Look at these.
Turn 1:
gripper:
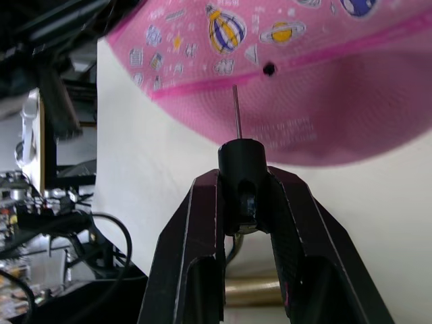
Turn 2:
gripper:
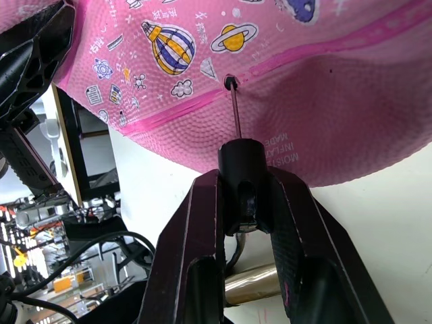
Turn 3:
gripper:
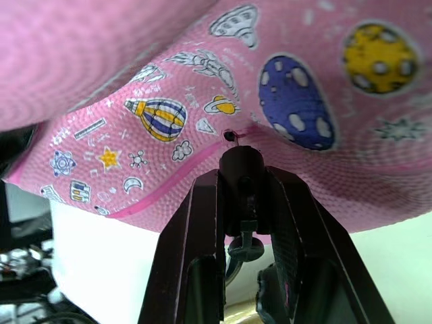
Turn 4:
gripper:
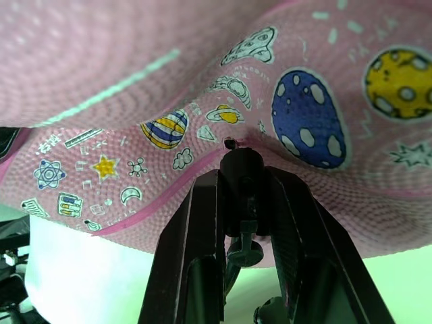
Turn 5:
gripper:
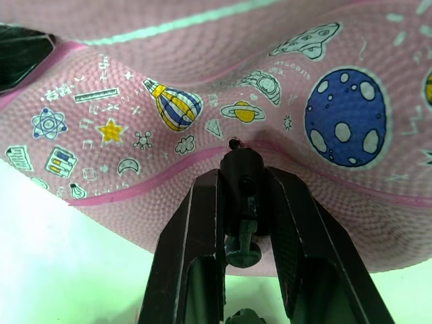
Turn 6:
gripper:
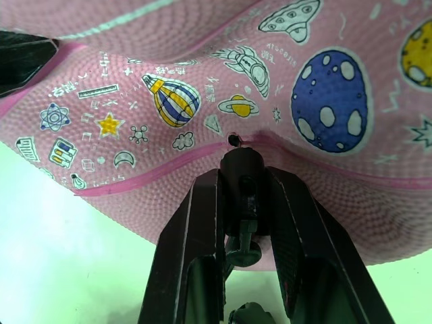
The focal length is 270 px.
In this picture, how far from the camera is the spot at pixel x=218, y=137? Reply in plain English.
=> Its depth is about 10.6 centimeters.
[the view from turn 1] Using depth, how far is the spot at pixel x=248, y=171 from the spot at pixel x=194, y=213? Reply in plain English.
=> 2.5 centimeters
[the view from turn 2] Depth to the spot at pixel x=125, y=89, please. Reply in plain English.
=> Depth: 12.6 centimeters.
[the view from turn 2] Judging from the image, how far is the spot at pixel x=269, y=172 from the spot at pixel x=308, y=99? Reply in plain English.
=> Estimated: 3.0 centimeters.
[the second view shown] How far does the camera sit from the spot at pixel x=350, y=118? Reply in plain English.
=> Close to 8.6 centimeters.
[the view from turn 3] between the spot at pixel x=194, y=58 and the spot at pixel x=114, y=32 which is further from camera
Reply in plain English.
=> The spot at pixel x=194, y=58, it's more distant.
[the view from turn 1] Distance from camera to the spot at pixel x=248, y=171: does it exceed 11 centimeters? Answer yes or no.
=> No
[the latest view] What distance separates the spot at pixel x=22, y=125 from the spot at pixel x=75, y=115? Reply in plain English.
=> ~2.0 centimeters
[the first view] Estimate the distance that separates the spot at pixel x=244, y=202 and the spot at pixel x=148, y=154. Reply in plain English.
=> About 31.4 centimeters apart.
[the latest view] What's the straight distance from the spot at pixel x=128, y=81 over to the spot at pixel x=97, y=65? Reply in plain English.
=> My estimate is 1.2 centimeters.
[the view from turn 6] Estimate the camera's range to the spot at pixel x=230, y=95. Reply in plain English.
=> The spot at pixel x=230, y=95 sits about 9.6 centimeters away.
